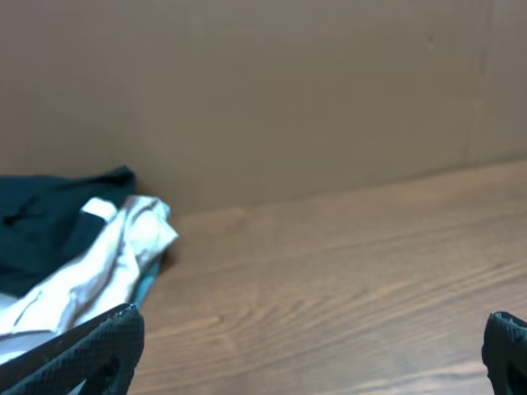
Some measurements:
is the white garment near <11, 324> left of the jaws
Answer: yes
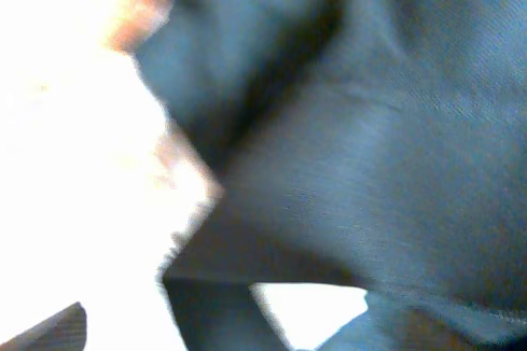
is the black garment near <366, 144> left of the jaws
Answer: no
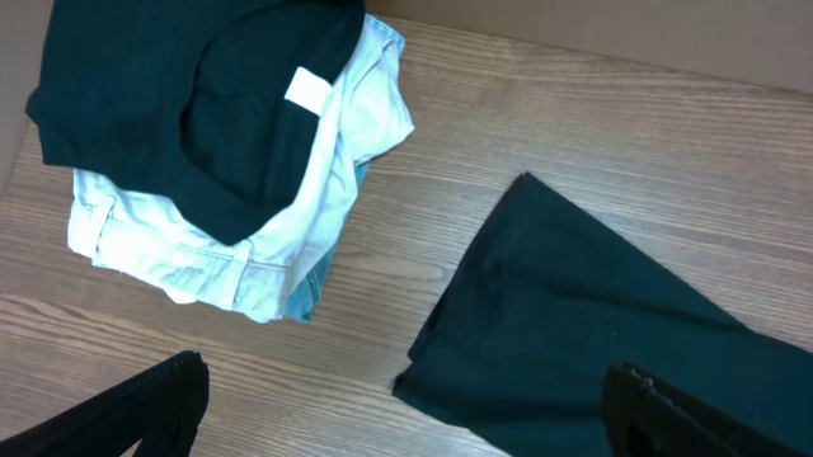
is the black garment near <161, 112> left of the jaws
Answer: yes
